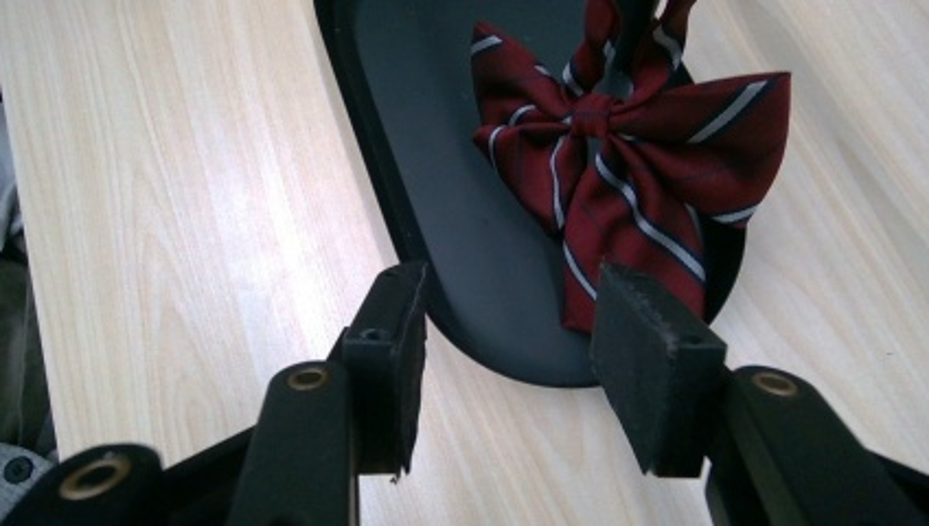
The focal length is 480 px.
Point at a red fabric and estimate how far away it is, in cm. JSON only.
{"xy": [691, 136], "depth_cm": 15.6}
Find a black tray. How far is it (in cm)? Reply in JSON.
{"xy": [397, 40], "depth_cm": 27.1}
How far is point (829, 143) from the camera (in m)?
0.24
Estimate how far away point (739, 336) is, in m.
0.22
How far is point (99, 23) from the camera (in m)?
0.29
